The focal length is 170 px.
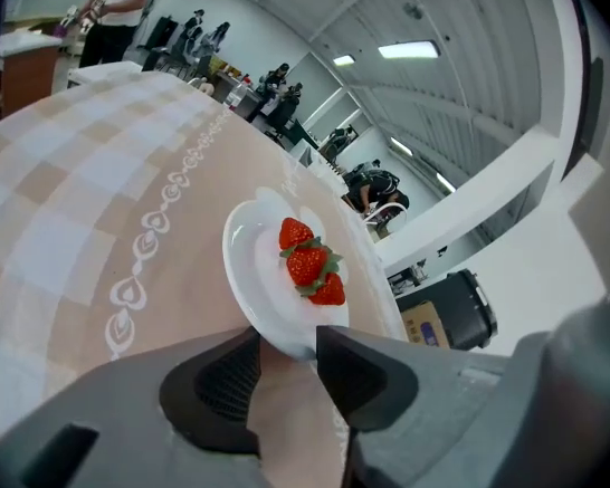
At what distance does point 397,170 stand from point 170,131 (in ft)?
18.122

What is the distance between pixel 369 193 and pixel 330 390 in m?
2.261

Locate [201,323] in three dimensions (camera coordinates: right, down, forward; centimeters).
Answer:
(-5.9, 4.6, 8.1)

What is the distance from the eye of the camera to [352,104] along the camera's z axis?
4.315 metres

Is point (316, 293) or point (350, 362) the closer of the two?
point (350, 362)

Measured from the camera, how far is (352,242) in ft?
1.150

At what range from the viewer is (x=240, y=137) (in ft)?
0.778

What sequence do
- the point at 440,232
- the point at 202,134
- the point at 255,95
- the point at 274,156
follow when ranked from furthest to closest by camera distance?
the point at 255,95, the point at 440,232, the point at 274,156, the point at 202,134

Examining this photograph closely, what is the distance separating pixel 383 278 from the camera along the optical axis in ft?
1.268

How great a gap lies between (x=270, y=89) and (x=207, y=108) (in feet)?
9.941

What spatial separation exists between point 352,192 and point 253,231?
87.19 inches

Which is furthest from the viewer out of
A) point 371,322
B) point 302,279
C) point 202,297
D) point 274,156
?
point 274,156

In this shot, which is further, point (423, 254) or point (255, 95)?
point (255, 95)

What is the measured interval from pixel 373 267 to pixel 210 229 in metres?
0.350

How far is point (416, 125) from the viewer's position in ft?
10.445

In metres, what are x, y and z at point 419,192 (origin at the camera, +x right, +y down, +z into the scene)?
(3.216, -1.429, 4.198)

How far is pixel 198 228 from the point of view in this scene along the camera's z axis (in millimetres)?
111

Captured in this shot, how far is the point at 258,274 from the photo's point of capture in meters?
0.121

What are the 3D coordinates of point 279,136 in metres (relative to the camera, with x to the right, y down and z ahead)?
(-0.563, -2.564, 3.604)

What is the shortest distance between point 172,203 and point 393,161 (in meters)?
5.642

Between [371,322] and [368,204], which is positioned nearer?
[371,322]

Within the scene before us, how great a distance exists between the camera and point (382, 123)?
13.573ft

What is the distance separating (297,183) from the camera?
302 mm
